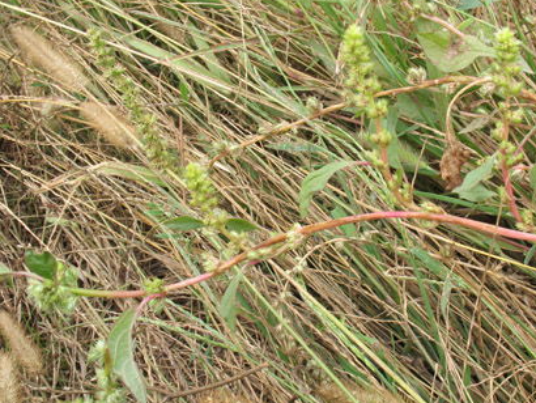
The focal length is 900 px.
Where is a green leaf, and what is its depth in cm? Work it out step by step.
Position in the image: (126, 355)
Edges: (119, 317), (139, 402)
Size in the image = √((139 - 119)² + (402 - 317)²) = 87 px
Actual size ≈ 4.2 cm
Distance from the camera = focal length · actual size / size in the image = 900 · 4.2 / 87 = 43.4 cm
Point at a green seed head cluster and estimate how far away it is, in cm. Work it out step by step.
Position in the image: (132, 104)
Edges: (92, 30), (169, 168)
Size in the image = √((169 - 92)² + (168 - 30)²) = 158 px
Actual size ≈ 9.3 cm
Distance from the camera = focal length · actual size / size in the image = 900 · 9.3 / 158 = 53.0 cm
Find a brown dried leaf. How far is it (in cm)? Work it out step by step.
Position in the image: (454, 165)
Edges: (447, 190), (458, 143)
Size in the image = √((458 - 447)² + (190 - 143)²) = 48 px
Actual size ≈ 2.7 cm
Distance from the camera = focal length · actual size / size in the image = 900 · 2.7 / 48 = 50.6 cm
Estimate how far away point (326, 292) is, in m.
0.60
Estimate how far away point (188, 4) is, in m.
0.71
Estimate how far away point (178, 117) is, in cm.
70.2
